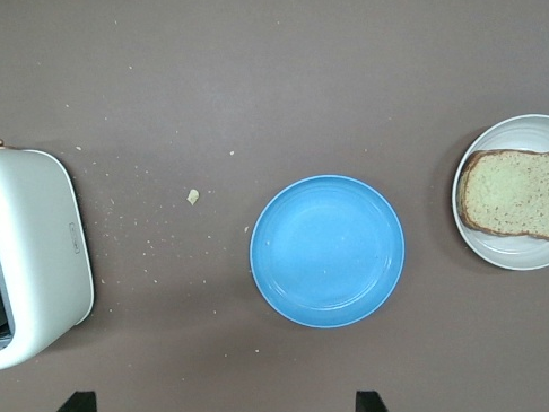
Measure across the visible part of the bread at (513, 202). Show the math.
Real size ~ 10.9 cm
Opposite edges: (510, 235), (518, 150)
Size in pixels = sqrt((518 - 510)**2 + (235 - 150)**2) = 85 px
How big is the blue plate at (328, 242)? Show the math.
Real size ~ 19.9 cm
Opposite edges: (272, 306), (381, 196)
Size in pixels = sqrt((381 - 272)**2 + (306 - 196)**2) = 155 px
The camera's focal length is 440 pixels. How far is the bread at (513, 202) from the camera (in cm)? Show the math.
Distance from the camera = focal length * real size / size in pixels = 440 * 10.9 / 85 = 56.4 cm
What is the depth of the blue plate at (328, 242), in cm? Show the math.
Distance from the camera = focal length * real size / size in pixels = 440 * 19.9 / 155 = 56.5 cm
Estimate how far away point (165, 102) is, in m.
0.555
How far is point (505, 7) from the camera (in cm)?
54.8
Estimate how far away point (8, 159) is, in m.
0.436
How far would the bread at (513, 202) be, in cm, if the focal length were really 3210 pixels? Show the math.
Distance from the camera = focal length * real size / size in pixels = 3210 * 10.9 / 85 = 411.6 cm
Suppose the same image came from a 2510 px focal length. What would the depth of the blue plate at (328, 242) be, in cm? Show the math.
Distance from the camera = focal length * real size / size in pixels = 2510 * 19.9 / 155 = 322.3 cm
